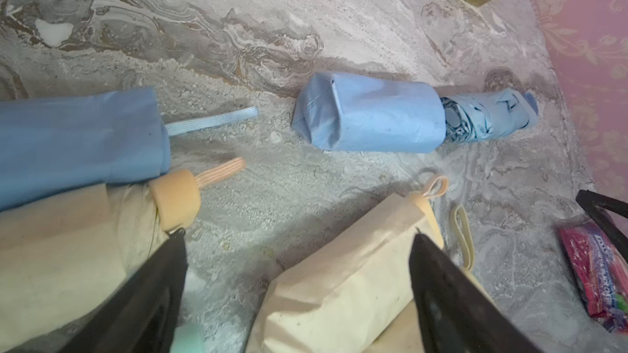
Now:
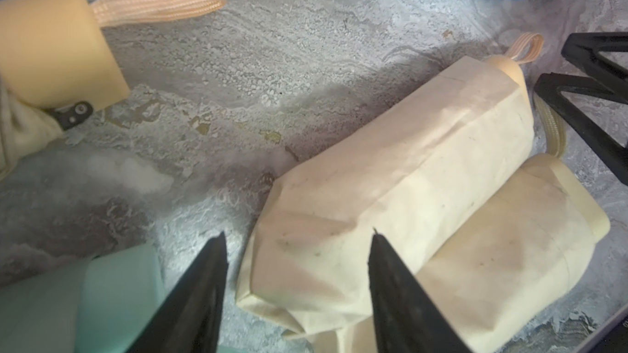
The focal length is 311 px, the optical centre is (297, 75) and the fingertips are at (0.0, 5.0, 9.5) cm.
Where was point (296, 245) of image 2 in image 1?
[286, 317]
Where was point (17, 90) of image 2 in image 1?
[163, 222]
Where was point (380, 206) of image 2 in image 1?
[335, 294]
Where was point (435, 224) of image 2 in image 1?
[373, 311]
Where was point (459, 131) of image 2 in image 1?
[385, 245]
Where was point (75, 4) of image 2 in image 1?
[190, 178]
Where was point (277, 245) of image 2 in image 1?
[275, 317]
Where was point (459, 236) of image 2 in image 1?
[394, 326]
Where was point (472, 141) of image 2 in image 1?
[394, 253]
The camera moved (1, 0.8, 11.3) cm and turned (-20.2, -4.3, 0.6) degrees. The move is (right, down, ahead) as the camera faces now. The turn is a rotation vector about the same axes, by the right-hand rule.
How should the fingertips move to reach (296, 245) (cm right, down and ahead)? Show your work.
In image 1: (286, 317)
Lens distortion: small, but non-square pixels can throw off triangulation
Depth ≈ 11.4 cm
Right of the camera ≈ 0.0 cm
Down from the camera ≈ 5.9 cm
Offset = (right, down, depth) - fingertips = (0.0, 5.9, 11.4) - (0.0, 5.0, 9.5) = (0.0, 0.9, 1.9) cm
Is that point where the fingertips would close? maybe
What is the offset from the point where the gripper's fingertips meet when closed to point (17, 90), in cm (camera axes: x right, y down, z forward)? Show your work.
In image 1: (163, 222)
Lens distortion: small
Corrected for the turn = (163, 222) rotated by (20.2, 4.3, -0.6) degrees = (202, 102)
Shift in x = 202 - 17 = 185 px
Pixels from centre = 202 - 297 = -95 px
Depth = (focal length · move right - pixels from centre · move ahead) / shift = (311 · 1 - (-95) · 11.3) / 185 = (311 - (-1073.5)) / 185 = 1384.5 / 185 = 7.5 cm
Right of the camera = (x - centre x) · depth / focal length = (17 - 297) · 7.5 / 311 = -6.8 cm
Down from the camera = (y - centre y) · depth / focal length = (90 - 75) · 7.5 / 311 = 0.4 cm
Offset = (right, down, depth) - fingertips = (-6.8, 0.4, 7.5) - (0.0, 5.0, 9.5) = (-6.8, -4.6, -2.0) cm
Is that point where the fingertips would close? no
